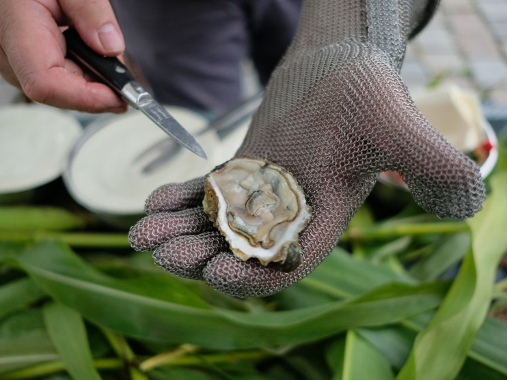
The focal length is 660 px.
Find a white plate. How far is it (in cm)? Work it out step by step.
Pixel: (119, 169)
Edge pixels: (66, 184), (215, 134)
Size in the image = √((215 - 66)² + (184 - 134)²) = 157 px
True size ≈ 17.6 cm
Depth = focal length · true size / size in the image = 660 · 17.6 / 157 = 74.0 cm
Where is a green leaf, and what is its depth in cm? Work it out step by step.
Pixel: (207, 318)
Edge pixels: (29, 273), (432, 308)
Size in the image = √((432 - 29)² + (308 - 273)²) = 405 px
True size ≈ 33.8 cm
Depth = focal length · true size / size in the image = 660 · 33.8 / 405 = 55.1 cm
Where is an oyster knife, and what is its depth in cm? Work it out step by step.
Pixel: (128, 88)
Edge pixels: (63, 33), (205, 155)
Size in the image = √((205 - 63)² + (155 - 33)²) = 187 px
True size ≈ 14.4 cm
Depth = focal length · true size / size in the image = 660 · 14.4 / 187 = 50.8 cm
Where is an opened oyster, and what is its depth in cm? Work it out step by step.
Pixel: (257, 211)
Edge pixels: (222, 166), (298, 264)
Size in the image = √((298 - 222)² + (264 - 166)²) = 124 px
True size ≈ 8.8 cm
Depth = focal length · true size / size in the image = 660 · 8.8 / 124 = 46.8 cm
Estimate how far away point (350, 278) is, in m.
0.611
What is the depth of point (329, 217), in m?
0.463
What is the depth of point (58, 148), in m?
0.772
